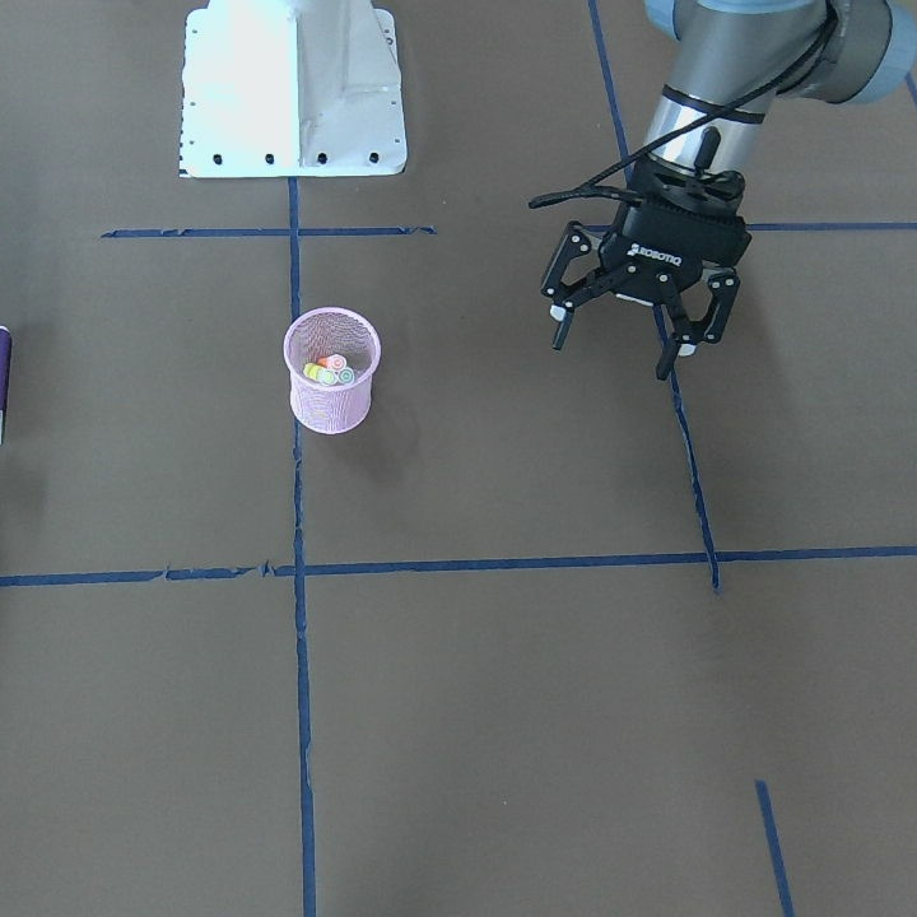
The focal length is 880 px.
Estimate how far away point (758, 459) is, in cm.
90.2
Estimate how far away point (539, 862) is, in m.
0.74
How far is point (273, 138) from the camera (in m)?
1.03
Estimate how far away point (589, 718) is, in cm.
78.8
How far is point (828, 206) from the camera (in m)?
1.05
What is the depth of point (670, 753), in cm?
78.0
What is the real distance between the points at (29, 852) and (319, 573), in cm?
33.7
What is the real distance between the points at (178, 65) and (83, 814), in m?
0.86
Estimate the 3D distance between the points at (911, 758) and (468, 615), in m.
0.41
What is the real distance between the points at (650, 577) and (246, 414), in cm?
43.0
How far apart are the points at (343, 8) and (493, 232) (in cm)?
28.8
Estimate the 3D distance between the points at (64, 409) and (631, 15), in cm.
88.8
